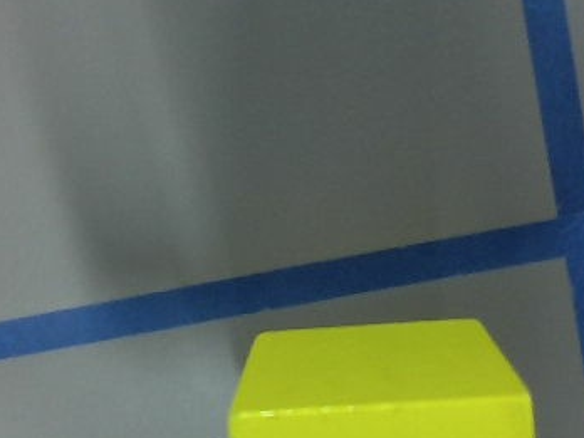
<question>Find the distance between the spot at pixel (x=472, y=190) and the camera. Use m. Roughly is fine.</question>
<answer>Roughly 0.19 metres.</answer>
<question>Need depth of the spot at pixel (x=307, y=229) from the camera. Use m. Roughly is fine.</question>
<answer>Roughly 0.19 metres.</answer>
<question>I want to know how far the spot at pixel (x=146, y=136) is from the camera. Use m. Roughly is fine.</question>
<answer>Roughly 0.20 metres.</answer>
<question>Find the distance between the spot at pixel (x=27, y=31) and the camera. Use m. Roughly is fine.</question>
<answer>Roughly 0.20 metres.</answer>
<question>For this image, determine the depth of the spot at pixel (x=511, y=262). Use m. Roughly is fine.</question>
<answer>Roughly 0.19 metres.</answer>
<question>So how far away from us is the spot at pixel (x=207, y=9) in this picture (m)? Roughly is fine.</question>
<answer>Roughly 0.19 metres.</answer>
